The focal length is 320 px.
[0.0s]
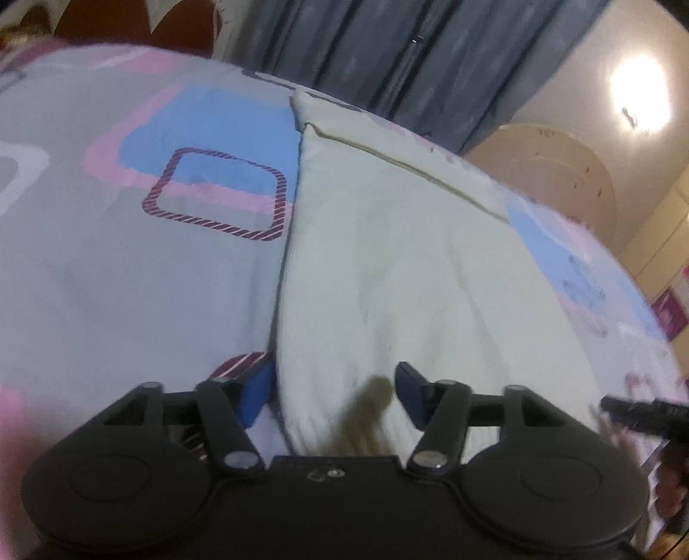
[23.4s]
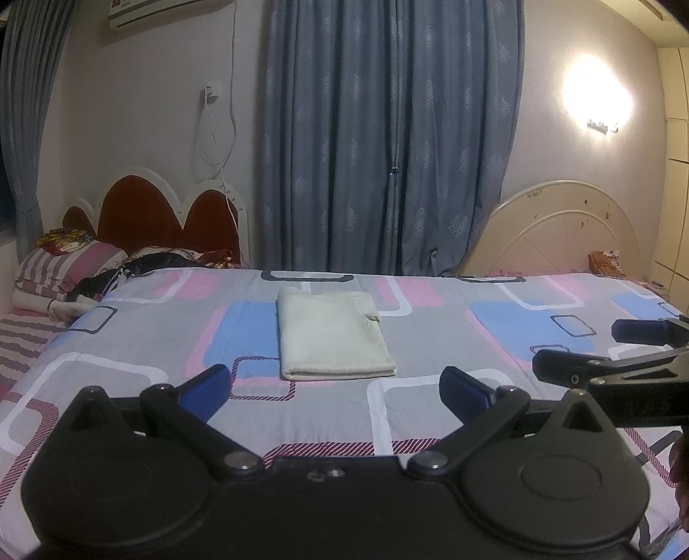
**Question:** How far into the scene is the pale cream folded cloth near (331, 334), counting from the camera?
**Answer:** 17.8 inches

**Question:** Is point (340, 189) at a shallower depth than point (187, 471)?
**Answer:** no

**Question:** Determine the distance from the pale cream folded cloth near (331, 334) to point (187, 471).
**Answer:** 15.7 inches

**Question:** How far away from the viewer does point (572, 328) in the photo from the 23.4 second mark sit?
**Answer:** 23.7 inches

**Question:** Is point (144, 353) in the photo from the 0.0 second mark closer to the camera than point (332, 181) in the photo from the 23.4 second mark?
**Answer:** yes

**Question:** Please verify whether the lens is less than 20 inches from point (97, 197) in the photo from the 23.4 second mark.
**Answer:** no

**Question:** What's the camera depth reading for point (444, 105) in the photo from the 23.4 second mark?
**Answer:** 53.7 inches

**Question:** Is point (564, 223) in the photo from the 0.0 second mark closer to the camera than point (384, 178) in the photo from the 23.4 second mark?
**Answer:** yes

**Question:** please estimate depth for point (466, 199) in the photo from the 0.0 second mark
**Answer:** 17.8 inches

